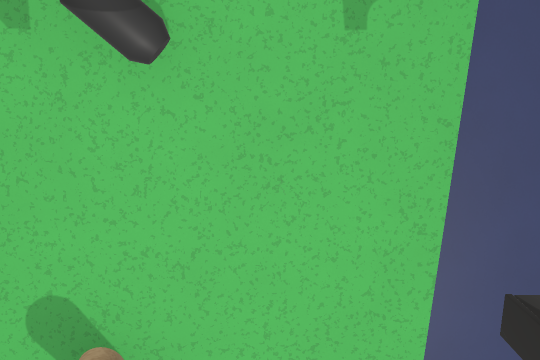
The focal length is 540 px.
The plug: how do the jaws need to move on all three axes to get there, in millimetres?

left by 44, up by 60, forward by 118

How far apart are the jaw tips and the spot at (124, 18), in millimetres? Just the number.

141

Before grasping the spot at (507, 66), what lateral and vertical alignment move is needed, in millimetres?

right by 117, up by 45

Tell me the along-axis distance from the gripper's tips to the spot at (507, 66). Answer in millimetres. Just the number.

140

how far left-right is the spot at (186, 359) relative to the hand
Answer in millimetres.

left by 25

